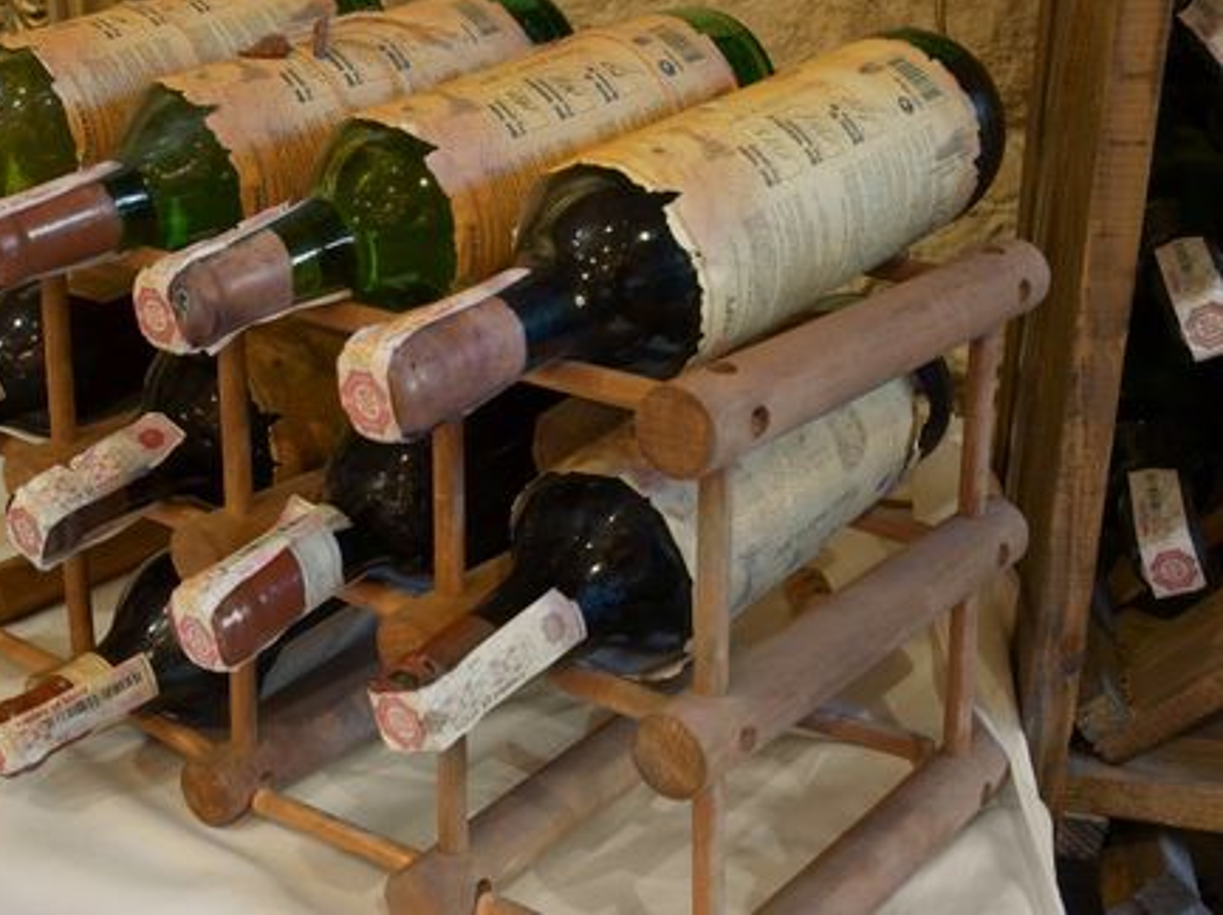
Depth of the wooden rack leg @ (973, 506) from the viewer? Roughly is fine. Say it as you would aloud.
Forty-eight inches
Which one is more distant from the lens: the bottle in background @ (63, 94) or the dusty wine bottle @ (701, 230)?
The bottle in background
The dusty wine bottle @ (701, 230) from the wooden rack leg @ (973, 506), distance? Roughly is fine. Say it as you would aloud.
Nine inches
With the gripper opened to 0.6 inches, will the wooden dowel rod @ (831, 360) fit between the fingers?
No
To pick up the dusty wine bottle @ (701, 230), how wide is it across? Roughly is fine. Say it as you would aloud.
Three inches
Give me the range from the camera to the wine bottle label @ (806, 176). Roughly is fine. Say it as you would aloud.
Forty-three inches
